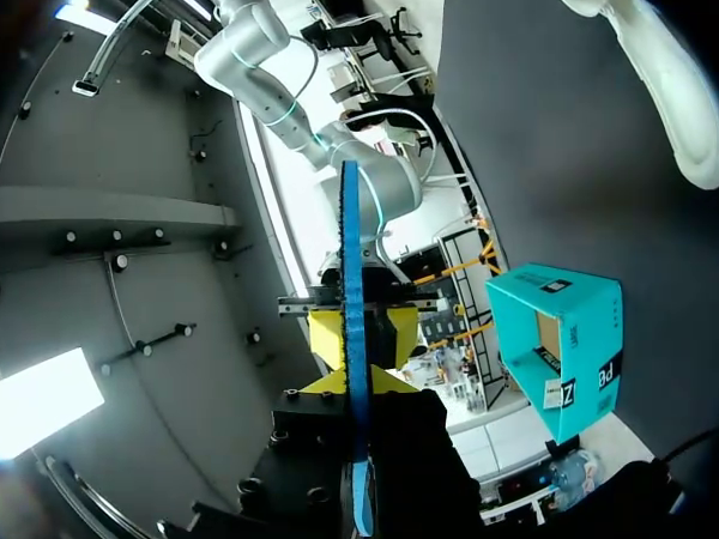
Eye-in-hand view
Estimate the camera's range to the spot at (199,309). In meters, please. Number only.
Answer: 2.348
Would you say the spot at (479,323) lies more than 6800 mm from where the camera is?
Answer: no
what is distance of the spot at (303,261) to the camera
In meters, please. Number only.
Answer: 3.385
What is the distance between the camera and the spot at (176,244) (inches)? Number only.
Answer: 89.7
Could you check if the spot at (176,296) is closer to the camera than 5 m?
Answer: yes
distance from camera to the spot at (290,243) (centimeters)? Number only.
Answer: 327.1
